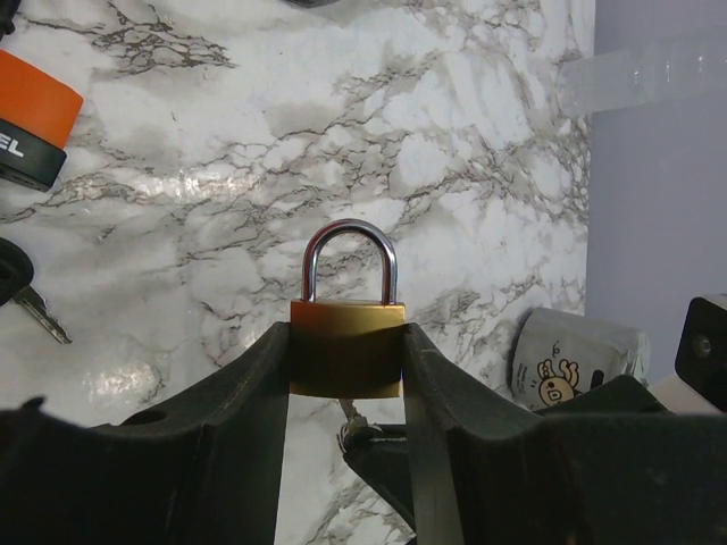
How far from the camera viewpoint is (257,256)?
0.873 ft

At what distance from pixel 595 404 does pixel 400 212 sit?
0.212 m

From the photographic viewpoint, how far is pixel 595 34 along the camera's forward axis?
647 millimetres

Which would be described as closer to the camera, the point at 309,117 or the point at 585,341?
the point at 309,117

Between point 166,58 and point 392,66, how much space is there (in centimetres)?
17.2

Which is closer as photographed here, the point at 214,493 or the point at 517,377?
the point at 214,493

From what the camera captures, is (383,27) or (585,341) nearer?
(383,27)

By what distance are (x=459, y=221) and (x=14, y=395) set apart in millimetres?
342

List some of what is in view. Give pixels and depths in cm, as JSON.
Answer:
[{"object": "key", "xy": [354, 427], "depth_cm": 16.3}, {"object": "small brass padlock", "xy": [347, 349], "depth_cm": 13.9}]

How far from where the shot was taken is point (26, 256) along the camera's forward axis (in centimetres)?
18.3

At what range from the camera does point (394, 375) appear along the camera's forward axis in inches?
5.66

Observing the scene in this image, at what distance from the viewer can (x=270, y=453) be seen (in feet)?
0.347

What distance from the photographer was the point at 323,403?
313mm

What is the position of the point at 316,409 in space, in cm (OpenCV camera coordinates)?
(-3.5, 9.1, 30.8)

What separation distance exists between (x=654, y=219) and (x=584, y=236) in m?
0.094

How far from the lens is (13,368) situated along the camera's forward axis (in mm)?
187

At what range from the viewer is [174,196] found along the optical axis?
0.750 ft

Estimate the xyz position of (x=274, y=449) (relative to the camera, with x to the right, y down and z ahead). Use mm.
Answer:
(-23, 42, 109)
